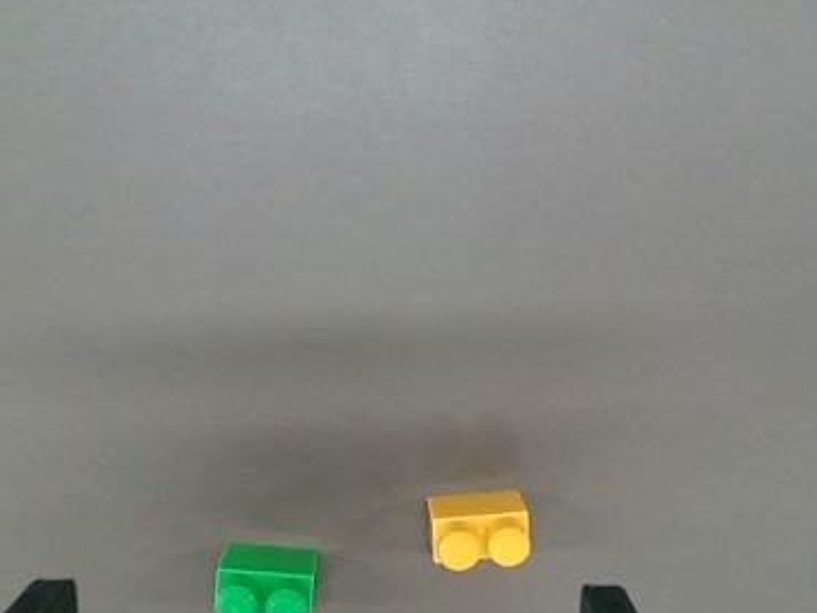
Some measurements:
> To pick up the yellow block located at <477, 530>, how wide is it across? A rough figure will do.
About 4 cm, judging by the image.
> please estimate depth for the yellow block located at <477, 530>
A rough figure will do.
It's roughly 54 cm from the lens.
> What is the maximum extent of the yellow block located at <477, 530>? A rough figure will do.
I'd say 6 cm.
